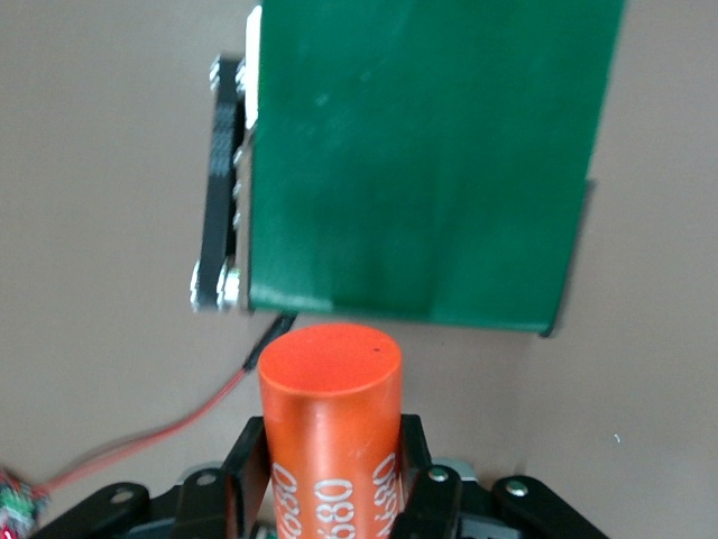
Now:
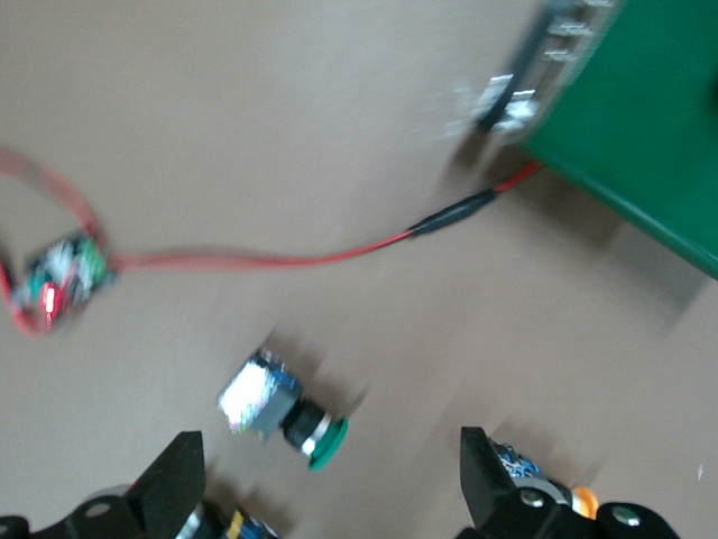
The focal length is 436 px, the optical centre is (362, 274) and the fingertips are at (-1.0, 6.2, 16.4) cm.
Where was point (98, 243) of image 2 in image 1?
[14, 489]
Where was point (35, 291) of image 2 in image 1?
out of view
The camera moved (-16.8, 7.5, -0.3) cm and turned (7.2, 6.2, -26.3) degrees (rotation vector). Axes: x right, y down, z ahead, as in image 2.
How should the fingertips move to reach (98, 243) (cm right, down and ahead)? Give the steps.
Match in image 1: (14, 489)
Lens distortion: small
Without the rotation = (14, 489) rotated by (-7.2, -6.2, 26.3) degrees = (-178, 365)
Shift in x = -178 - 98 = -276 px
Pixels from centre = -178 - 362 = -540 px
Depth = (focal length * move right - pixels from centre * move ahead) / shift = (436 * (-16.8) - (-540) * (-0.3)) / (-276) = (-7324.8 - 162) / (-276) = -7486.8 / (-276) = 27.1 cm
Right of the camera: about -16.6 cm
Down from the camera: about -2.0 cm
From the fingertips = (right, down, depth) - fingertips = (-16.6, -2.0, 27.1) - (-1.0, 6.2, 16.4) = (-15.6, -8.2, 10.7) cm
Is that point where the fingertips would close? no
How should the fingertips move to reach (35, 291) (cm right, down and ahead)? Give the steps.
Match in image 1: out of view, so can't triangulate
Estimated depth: about 26.9 cm
Right of the camera: about -20.4 cm
Down from the camera: about 1.1 cm
From the fingertips = (right, down, depth) - fingertips = (-20.4, 1.1, 26.9) - (-1.0, 6.2, 16.4) = (-19.4, -5.1, 10.5) cm
Is that point where the fingertips would close? no
